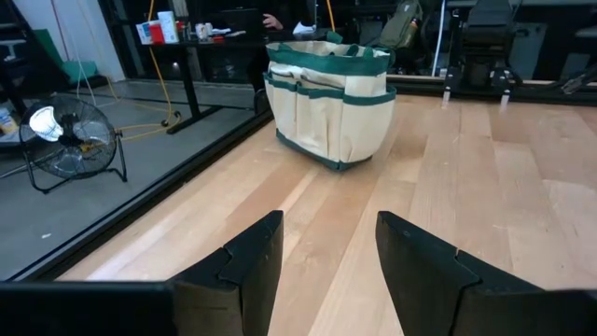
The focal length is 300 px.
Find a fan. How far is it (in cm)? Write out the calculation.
Position in the image: (69, 135)
Edges: (64, 97), (76, 178)
Span in the image = sqrt((76 - 64)^2 + (178 - 97)^2) = 82 px
Real span: about 51.1 cm
Depth = focal length * real span / span in the image = 300 * 51.1 / 82 = 187.0 cm
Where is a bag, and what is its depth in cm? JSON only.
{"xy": [330, 97], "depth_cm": 35.3}
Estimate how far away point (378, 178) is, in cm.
38.0
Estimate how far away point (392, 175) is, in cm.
38.4
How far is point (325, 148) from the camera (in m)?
0.38
